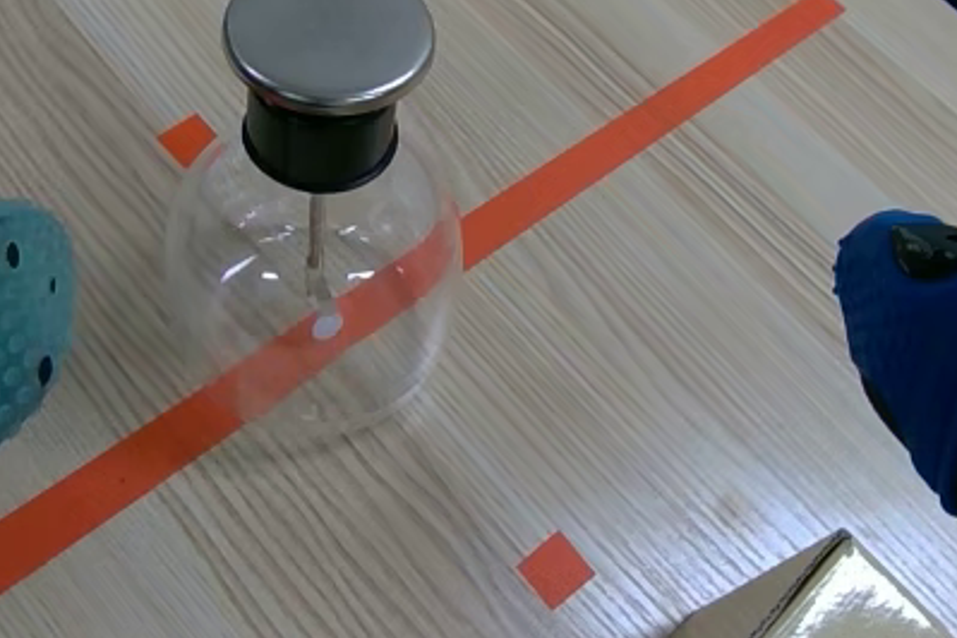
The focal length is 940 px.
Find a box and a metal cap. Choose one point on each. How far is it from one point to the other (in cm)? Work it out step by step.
Box: at (828, 622), depth ≈ 21.8 cm
Metal cap: at (327, 34), depth ≈ 22.0 cm
Offset in the image plane ≈ 18.1 cm
Depth offset = 22.0 - 21.8 = 0.2 cm
Straight-line distance = √(offset in the image plane² + depth offset²) = √(18.1² + 0.2²) = 18.1 cm
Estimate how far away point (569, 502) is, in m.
0.327
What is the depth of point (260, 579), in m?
0.294
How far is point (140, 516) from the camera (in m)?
0.297
